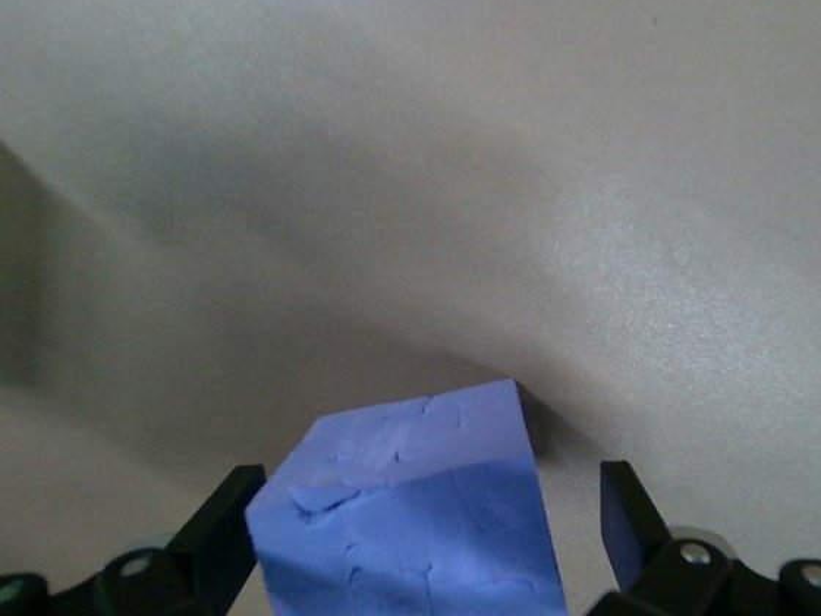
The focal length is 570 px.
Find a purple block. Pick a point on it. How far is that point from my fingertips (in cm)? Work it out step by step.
Where the fingertips would meet: at (435, 472), depth ≈ 16.4 cm
Purple block: at (405, 506), depth ≈ 11.3 cm
Ahead = object depth - fingertip depth = 11.3 - 16.4 = -5.1 cm
Right of the fingertips ≈ -0.3 cm
Down from the fingertips ≈ -1.2 cm
Total distance = sqrt(ahead^2 + right^2 + down^2) = sqrt((-5.1)^2 + (-0.3)^2 + (-1.2)^2) = 5.2 cm
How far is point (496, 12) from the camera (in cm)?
16.6
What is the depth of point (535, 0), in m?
0.165
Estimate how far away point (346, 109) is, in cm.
16.8
